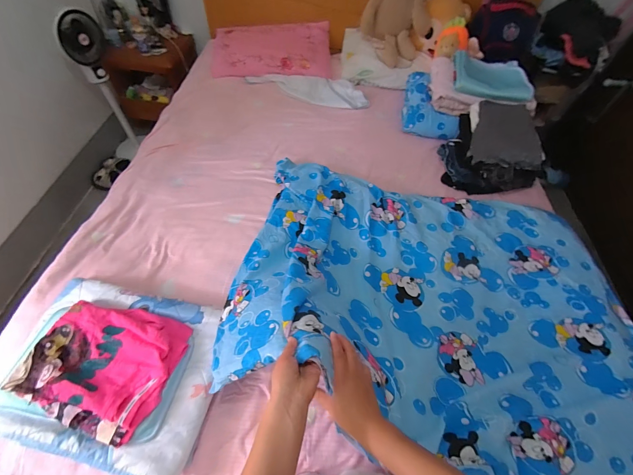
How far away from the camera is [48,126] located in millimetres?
1635

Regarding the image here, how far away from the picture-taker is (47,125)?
1630 mm

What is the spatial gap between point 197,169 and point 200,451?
0.95 meters

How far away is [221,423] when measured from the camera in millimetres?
702

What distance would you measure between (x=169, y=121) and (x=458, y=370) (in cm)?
155.9

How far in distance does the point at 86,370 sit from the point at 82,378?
19 mm

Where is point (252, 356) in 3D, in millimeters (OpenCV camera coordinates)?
(-116, 216, 508)

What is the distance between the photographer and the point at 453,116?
4.295ft

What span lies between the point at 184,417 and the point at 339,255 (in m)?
0.59

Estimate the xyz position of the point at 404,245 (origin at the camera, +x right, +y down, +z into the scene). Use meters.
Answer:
(0.296, 0.026, 0.944)

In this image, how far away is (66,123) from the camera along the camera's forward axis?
1.72 metres

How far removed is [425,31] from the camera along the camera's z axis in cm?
151.1

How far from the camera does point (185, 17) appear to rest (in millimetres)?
1927

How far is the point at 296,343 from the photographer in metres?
0.46

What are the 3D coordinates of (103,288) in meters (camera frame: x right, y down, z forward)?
(-0.600, 0.144, 0.792)

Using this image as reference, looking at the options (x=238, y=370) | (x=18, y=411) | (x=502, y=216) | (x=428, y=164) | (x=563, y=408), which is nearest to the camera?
(x=238, y=370)

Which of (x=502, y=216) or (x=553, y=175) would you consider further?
(x=553, y=175)

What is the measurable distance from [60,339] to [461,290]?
109.2 cm

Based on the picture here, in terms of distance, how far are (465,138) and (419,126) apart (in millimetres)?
238

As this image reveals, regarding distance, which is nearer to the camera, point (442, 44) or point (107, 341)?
point (107, 341)

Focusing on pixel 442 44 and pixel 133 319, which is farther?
pixel 442 44

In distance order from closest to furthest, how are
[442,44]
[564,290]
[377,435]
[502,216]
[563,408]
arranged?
[377,435] < [563,408] < [564,290] < [502,216] < [442,44]

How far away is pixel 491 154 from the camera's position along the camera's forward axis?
1092 millimetres
